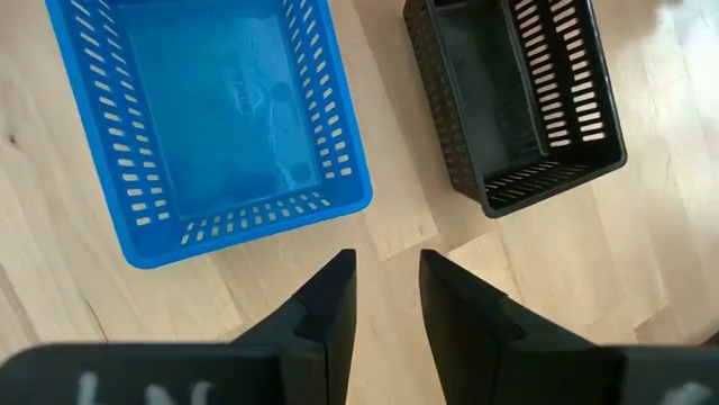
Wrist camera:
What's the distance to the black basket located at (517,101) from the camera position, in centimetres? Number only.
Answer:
27.5
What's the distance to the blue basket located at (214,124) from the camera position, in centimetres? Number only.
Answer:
21.5
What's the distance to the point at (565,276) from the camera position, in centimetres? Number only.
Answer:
28.7
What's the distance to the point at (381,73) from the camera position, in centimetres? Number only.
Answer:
24.6
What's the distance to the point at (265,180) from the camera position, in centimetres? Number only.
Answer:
22.3
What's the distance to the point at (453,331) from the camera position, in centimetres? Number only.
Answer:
7.9
